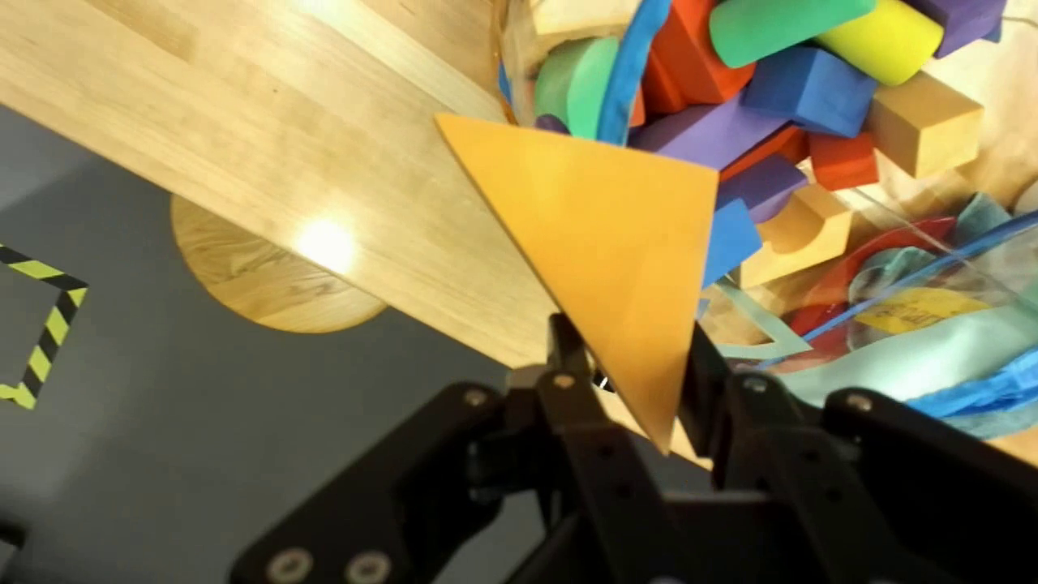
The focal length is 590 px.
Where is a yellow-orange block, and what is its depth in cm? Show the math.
Pixel: (924, 118)
Edge pixels: (873, 98), (975, 157)
Size in the image = √((975 − 873)² + (157 − 98)²) = 118 px
True size ≈ 6.7 cm
Distance = focal length × true size ÷ size in the image = 590 × 6.7 ÷ 118 = 33.5 cm
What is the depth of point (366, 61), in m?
0.434
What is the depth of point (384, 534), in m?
0.085
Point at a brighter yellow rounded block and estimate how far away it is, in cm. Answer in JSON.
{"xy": [888, 41], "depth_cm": 32.9}
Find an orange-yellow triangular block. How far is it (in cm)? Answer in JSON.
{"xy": [603, 208], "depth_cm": 13.4}
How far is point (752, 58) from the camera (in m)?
0.331
